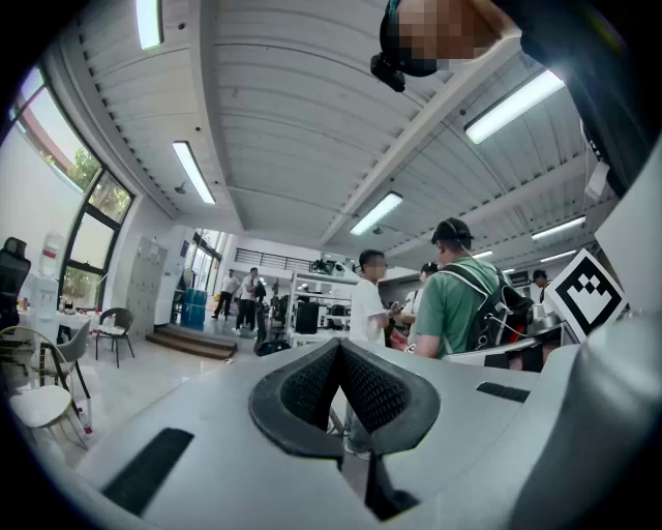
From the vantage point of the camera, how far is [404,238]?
11.314ft

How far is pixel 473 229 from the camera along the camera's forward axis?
257.3 centimetres

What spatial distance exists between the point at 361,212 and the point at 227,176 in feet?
7.119

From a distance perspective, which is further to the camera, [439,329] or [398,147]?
[398,147]

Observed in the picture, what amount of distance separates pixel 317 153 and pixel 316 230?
196.8 cm

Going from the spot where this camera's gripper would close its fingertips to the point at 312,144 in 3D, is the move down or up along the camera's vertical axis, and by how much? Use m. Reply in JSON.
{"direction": "up", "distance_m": 1.349}

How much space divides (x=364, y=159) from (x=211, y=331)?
172.71 inches

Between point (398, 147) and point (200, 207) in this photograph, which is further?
point (200, 207)

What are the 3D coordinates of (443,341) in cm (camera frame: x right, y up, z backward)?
(47.1, -33.5, -56.0)

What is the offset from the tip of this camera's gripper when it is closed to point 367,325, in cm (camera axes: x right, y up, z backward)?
(23.5, -40.2, -99.0)

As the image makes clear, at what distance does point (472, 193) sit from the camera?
1734mm

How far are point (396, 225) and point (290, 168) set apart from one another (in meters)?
2.186

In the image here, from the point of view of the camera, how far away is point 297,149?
1509mm

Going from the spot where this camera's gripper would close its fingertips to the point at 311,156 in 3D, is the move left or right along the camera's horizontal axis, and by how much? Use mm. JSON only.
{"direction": "left", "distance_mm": 275}

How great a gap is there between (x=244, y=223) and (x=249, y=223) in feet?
0.500

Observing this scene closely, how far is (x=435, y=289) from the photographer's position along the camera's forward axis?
1.948 ft

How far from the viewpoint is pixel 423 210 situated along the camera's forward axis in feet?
7.789

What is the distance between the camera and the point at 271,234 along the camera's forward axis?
3509mm

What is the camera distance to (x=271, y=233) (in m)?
3.507

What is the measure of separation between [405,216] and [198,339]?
458.3cm

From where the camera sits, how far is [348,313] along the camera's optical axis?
3444mm

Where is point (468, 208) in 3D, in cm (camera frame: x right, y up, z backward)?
(223.4, 93.3, -207.5)

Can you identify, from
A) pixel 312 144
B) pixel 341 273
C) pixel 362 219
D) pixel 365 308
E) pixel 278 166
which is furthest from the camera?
pixel 341 273

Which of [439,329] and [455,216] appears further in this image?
[455,216]

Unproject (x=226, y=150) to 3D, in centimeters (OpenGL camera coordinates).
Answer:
(-132.8, 138.9, -143.2)

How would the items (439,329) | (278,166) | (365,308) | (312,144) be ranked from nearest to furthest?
(439,329) → (365,308) → (312,144) → (278,166)

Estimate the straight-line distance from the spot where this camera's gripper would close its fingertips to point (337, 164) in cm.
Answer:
202.4
